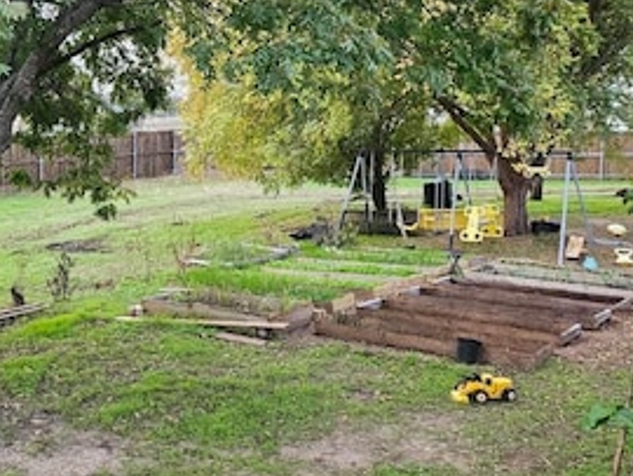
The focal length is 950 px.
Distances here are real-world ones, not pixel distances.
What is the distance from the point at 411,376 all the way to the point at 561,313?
2.59 m

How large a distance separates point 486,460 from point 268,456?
1260 millimetres

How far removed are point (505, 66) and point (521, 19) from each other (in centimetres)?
86

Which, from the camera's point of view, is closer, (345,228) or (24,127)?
(24,127)

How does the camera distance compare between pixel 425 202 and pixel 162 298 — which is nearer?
pixel 162 298

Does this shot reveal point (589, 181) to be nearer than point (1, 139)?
No

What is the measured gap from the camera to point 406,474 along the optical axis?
5.54 meters

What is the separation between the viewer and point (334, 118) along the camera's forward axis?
14.0 m

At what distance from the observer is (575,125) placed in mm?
13533

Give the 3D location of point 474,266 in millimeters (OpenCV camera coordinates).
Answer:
(1848, 322, 11842)

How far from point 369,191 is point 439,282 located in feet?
17.0

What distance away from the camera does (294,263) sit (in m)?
12.3

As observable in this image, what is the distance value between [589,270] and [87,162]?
6.16 m

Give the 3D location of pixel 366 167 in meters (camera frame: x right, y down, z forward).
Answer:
(0.78, -1.15, 15.69)

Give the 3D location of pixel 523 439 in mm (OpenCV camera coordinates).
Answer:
(1249, 1233, 6209)

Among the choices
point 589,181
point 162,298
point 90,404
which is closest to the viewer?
point 90,404

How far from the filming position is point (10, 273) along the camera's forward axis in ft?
39.4

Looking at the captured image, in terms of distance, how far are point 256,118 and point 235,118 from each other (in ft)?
1.10

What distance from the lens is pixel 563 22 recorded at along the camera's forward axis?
8.02 metres

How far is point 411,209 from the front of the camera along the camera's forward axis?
1756cm

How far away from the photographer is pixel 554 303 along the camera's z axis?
9.95 metres

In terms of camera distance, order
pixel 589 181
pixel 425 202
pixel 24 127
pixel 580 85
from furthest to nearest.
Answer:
pixel 589 181, pixel 425 202, pixel 580 85, pixel 24 127

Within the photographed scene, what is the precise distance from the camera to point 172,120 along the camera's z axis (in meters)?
31.5
